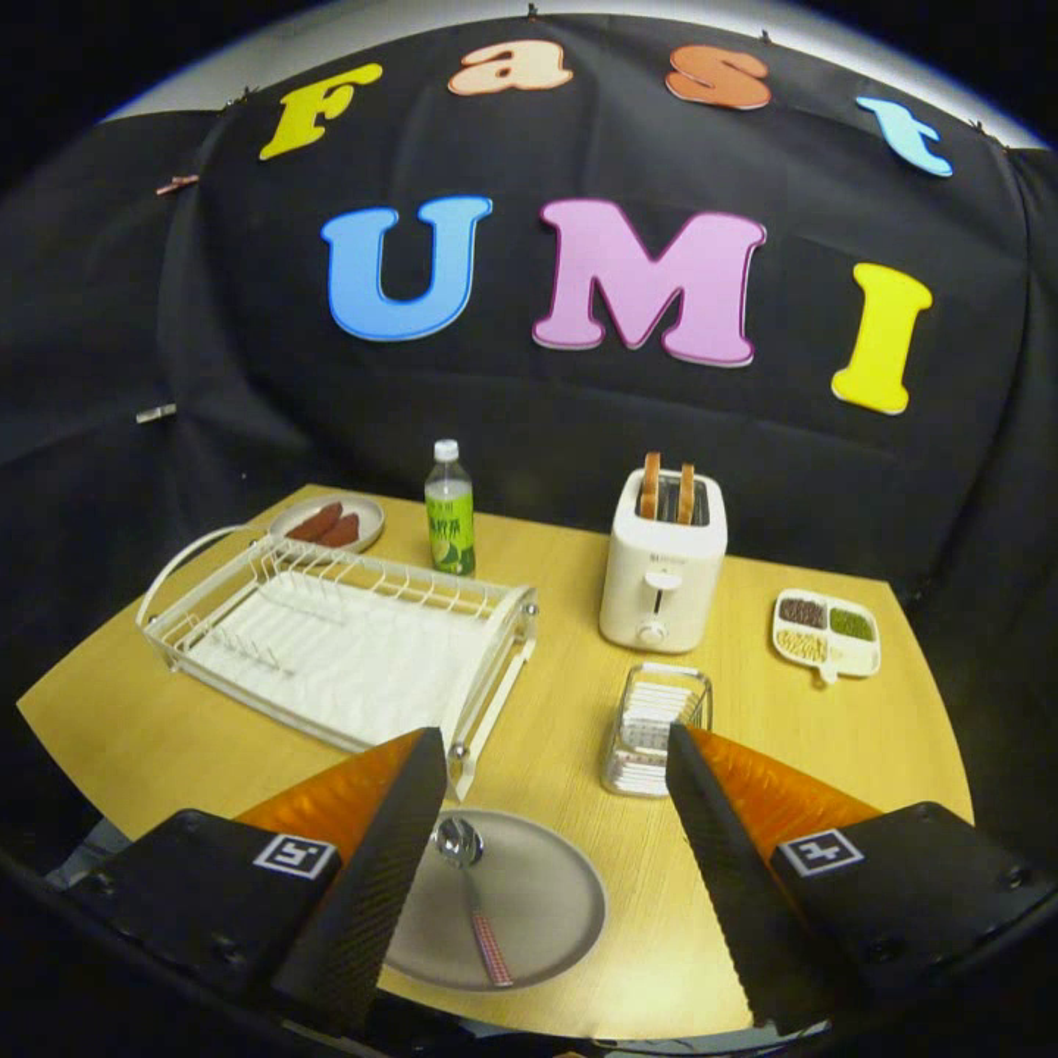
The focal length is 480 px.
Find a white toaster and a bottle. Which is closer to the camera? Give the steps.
White toaster: pixel (666, 553), depth: about 45.5 cm
Bottle: pixel (451, 487), depth: about 54.8 cm
Comparison: 45.5 < 54.8
Answer: white toaster
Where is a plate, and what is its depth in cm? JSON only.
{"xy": [359, 504], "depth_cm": 76.1}
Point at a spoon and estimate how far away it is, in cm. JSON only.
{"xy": [457, 839], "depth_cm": 29.6}
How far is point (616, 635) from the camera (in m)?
0.521
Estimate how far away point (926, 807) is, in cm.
6.5
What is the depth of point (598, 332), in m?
0.665
